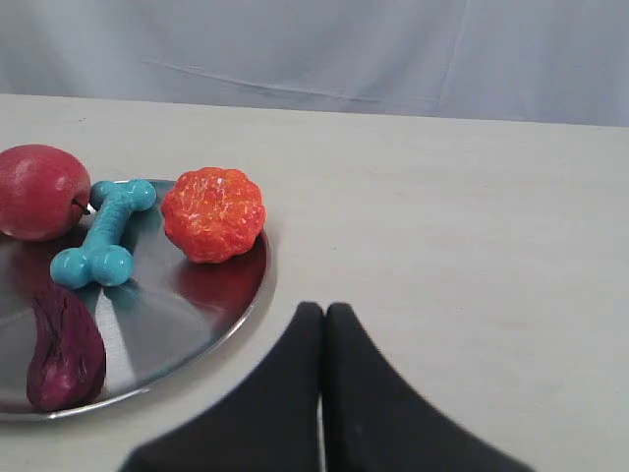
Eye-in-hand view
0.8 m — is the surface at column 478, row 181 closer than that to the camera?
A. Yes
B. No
A
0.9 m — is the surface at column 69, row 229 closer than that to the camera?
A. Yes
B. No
A
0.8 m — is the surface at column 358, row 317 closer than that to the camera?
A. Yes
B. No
A
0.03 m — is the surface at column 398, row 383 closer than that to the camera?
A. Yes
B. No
B
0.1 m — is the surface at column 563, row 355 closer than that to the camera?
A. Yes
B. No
B
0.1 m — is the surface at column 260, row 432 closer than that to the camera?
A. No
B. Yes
B
